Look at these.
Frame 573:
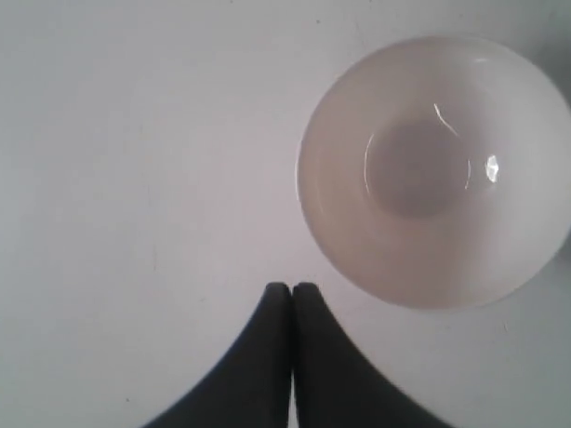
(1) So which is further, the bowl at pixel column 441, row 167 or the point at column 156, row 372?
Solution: point at column 156, row 372
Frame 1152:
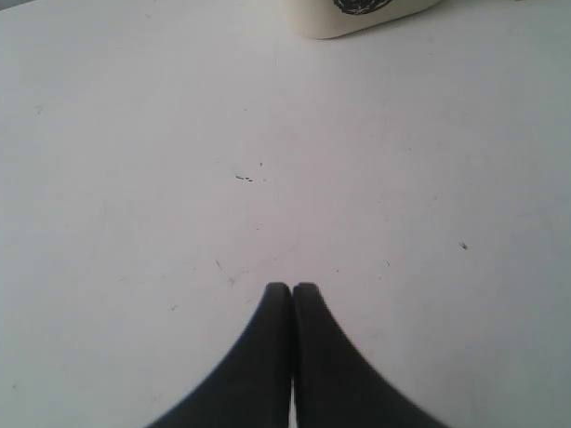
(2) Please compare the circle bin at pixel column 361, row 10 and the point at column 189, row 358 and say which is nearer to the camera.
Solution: point at column 189, row 358
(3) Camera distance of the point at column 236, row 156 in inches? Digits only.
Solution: 13.2
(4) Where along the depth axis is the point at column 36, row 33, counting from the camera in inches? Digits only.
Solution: 22.9
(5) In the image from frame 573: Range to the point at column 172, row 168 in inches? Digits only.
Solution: 10.4
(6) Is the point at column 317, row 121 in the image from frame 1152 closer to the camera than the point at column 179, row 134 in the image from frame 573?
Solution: No
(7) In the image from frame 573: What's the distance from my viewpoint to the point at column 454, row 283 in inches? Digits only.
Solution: 8.3
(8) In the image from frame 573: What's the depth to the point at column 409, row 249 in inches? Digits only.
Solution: 9.5
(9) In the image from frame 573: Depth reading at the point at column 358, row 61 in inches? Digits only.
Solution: 9.2
